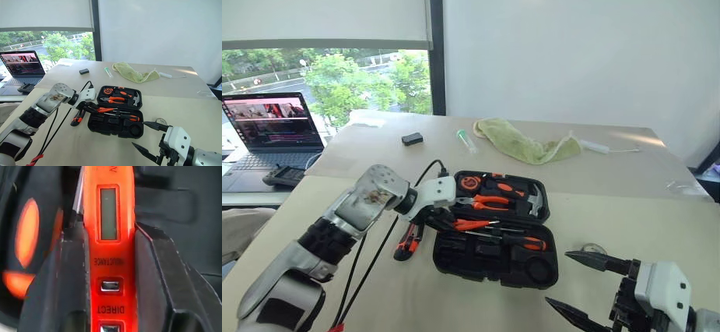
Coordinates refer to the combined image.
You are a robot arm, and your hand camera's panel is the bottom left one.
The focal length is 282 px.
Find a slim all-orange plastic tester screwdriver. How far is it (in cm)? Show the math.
Location: (106, 182)
Edges: (82, 199), (134, 198)
Span in the image = √((134 - 82)² + (199 - 198)²) = 52 px
Real span ≈ 1.8 cm
Depth = focal length · real span / span in the image = 282 · 1.8 / 52 = 9.8 cm
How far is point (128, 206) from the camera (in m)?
0.093
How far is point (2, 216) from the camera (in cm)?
12.9
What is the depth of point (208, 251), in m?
0.135
